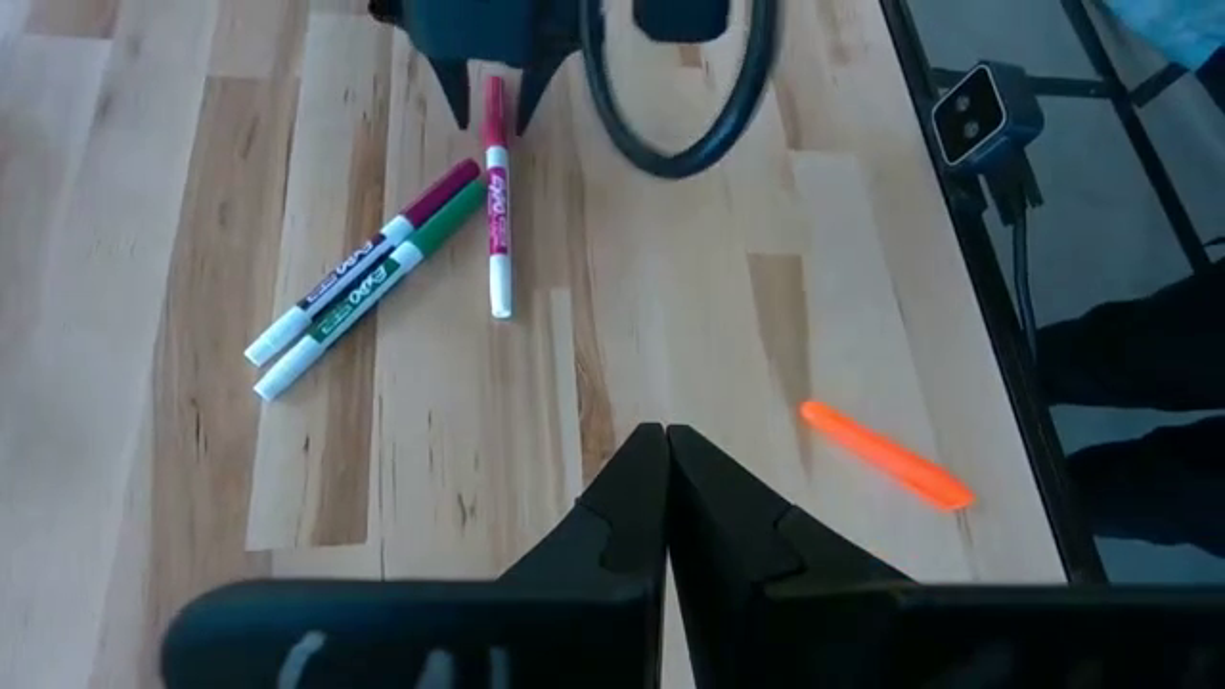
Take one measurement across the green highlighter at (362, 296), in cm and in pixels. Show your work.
Physical size: about 13.9 cm
Opposite edges: (257, 394), (485, 183)
Apparent size = sqrt((485 - 257)^2 + (394 - 183)^2) = 311 px
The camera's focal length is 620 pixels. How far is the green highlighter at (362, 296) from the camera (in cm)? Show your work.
Distance = focal length * physical size / apparent size = 620 * 13.9 / 311 = 27.7 cm
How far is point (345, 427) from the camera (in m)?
0.257
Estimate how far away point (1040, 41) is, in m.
1.900
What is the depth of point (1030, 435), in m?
0.316
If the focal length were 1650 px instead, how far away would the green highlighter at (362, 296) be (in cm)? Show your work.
Distance = focal length * physical size / apparent size = 1650 * 13.9 / 311 = 73.7 cm
